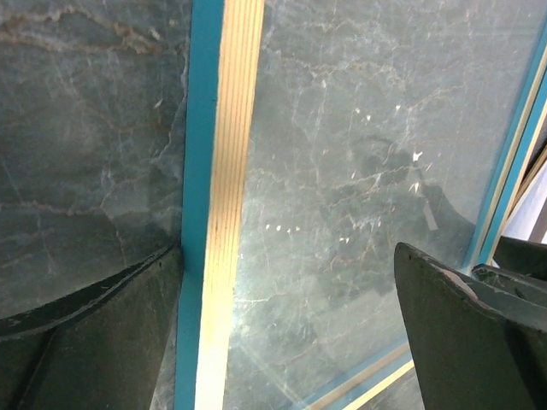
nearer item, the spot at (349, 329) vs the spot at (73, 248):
the spot at (73, 248)
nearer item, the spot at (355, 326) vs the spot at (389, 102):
the spot at (389, 102)
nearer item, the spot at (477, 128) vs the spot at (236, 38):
the spot at (236, 38)
